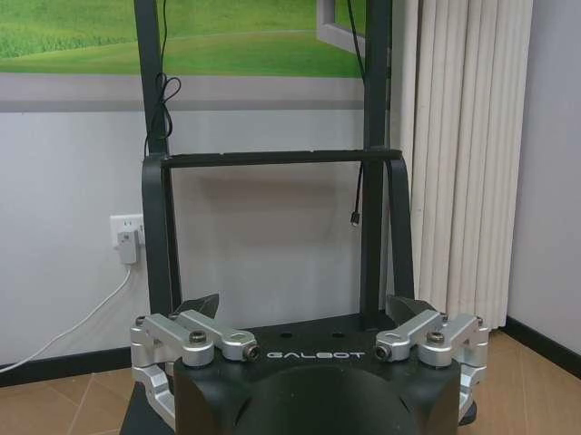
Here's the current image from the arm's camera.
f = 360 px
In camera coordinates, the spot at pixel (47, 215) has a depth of 0.87 metres.
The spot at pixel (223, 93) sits 0.91 metres from the camera.
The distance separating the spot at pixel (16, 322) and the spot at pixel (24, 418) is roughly 0.23 metres.
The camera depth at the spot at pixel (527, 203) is 1.02 metres.
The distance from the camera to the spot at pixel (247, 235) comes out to 1.01 metres.
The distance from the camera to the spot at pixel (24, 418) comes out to 0.82 metres.
